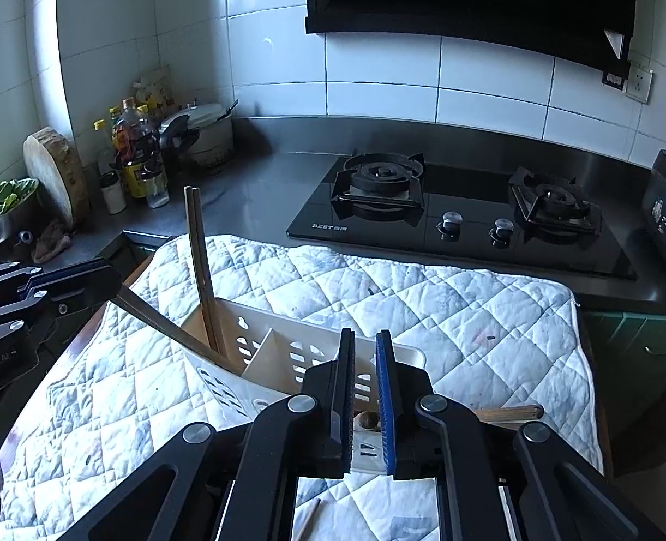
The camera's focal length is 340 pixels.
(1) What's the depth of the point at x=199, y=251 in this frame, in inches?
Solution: roughly 10.4in
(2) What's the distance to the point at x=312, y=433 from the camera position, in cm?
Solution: roughly 7.5cm
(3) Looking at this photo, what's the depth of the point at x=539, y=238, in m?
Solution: roughly 0.606m
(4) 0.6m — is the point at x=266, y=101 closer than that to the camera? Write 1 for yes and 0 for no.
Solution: 0
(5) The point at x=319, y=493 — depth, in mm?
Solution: roughly 273mm
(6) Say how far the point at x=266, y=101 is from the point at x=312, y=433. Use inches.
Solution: roughly 42.6in
